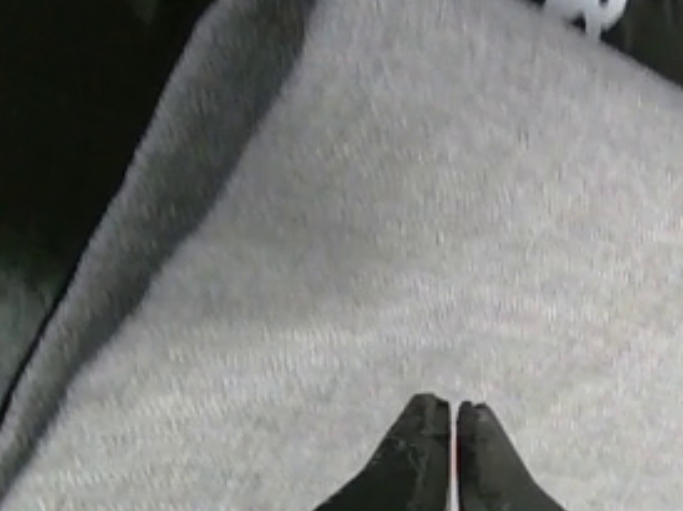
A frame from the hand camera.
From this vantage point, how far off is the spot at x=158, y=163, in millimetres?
About 147 millimeters

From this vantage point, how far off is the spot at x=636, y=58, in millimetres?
About 180 millimeters

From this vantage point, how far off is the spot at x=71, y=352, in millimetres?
About 154 millimeters

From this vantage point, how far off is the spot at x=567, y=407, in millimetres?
About 210 millimeters

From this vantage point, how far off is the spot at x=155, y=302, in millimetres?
About 152 millimeters

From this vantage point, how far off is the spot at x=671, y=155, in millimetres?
About 175 millimeters

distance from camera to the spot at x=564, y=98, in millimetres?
About 158 millimeters

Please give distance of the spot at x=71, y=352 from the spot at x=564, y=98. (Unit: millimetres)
About 88 millimeters

